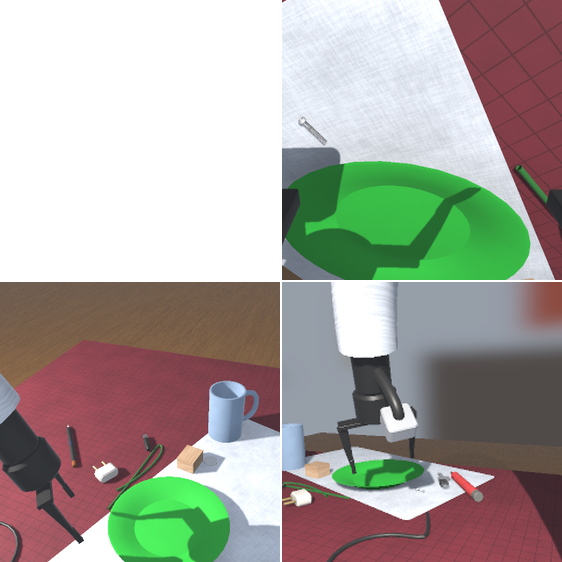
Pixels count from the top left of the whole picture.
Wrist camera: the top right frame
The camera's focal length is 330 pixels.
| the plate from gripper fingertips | 5.5 inches |
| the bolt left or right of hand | left |
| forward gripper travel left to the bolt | 3.1 inches |
